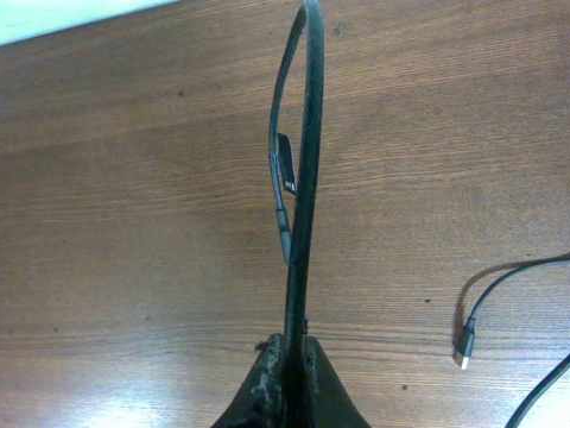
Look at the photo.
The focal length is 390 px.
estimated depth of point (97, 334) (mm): 487
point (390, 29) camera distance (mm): 390
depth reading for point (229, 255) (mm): 437
